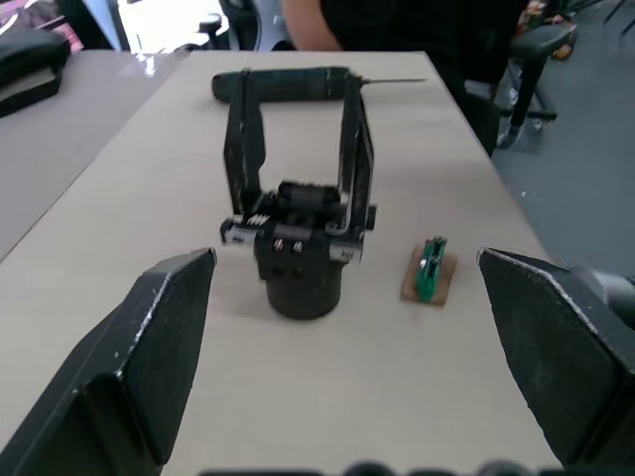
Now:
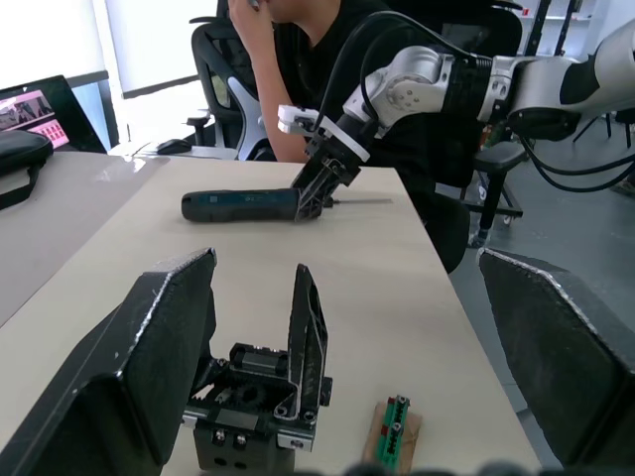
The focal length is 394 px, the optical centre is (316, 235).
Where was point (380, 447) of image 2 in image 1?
[420, 275]
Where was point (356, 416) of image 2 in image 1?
[395, 258]
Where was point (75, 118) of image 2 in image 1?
[88, 23]
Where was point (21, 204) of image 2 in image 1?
[50, 99]
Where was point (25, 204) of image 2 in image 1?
[54, 99]
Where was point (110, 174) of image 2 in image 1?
[134, 68]
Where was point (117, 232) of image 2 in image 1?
[149, 119]
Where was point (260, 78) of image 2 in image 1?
out of view
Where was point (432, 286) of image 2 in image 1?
[465, 155]
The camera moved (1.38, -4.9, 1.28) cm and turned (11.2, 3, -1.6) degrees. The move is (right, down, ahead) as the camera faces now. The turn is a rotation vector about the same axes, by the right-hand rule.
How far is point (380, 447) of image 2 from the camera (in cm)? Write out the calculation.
In image 1: (420, 275)
Lens distortion: small
Corrected for the turn = (420, 275) rotated by (-11.2, -3, 1.6) degrees = (400, 357)
Shift in y = 357 − 447 = -90 px
Pixels from centre = 357 − 235 = 122 px
Depth = (focal length × move down − pixels from centre × move ahead) ÷ shift = (394 × (-4.9) − 122 × 1.28) ÷ (-90) = (-1930.6 − 156.16) ÷ (-90) = -2086.76 ÷ (-90) = 23.2 cm
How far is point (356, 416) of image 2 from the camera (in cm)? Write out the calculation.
In image 1: (395, 258)
Lens distortion: small
Corrected for the turn = (395, 258) rotated by (-11.2, -3, 1.6) degrees = (374, 339)
Shift in y = 339 − 416 = -77 px
Pixels from centre = 339 − 235 = 104 px
Depth = (focal length × move down − pixels from centre × move ahead) ÷ shift = (394 × (-4.9) − 104 × 1.28) ÷ (-77) = (-1930.6 − 133.12) ÷ (-77) = -2063.72 ÷ (-77) = 26.8 cm
